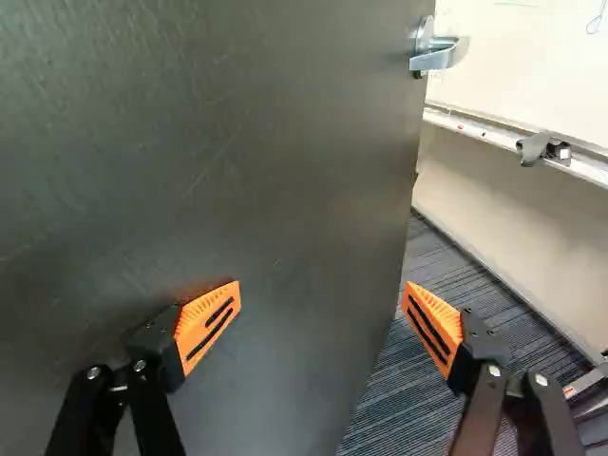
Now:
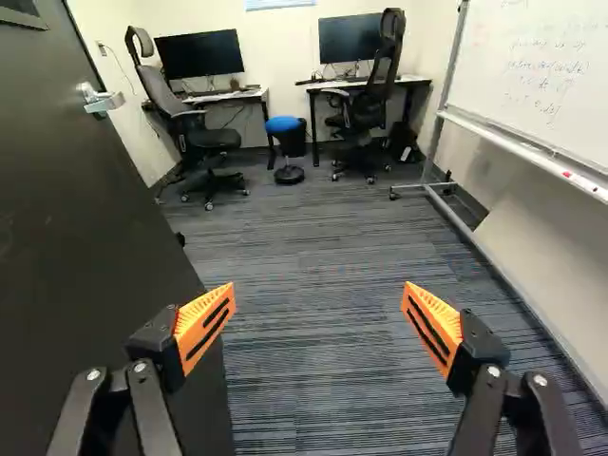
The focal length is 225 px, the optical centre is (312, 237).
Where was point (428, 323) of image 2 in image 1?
on the gripper
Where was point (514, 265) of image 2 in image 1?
[446, 215]
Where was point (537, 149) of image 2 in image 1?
[436, 111]
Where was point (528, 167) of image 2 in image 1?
[437, 128]
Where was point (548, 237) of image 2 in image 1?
[464, 184]
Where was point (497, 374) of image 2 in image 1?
on the gripper
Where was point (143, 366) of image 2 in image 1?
on the gripper
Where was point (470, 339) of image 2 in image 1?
on the gripper
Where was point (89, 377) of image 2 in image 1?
on the gripper
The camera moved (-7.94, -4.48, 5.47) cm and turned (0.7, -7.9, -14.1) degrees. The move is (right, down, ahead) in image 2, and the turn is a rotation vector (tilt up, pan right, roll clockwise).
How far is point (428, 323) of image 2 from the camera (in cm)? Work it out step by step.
Same point in image 1: it moves with the camera, so can't triangulate
Estimated depth ≈ 14.0 cm
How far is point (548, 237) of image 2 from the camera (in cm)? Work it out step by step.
Same point in image 1: (464, 184)
Lens distortion: too large to triangulate
Estimated depth ≈ 98.8 cm
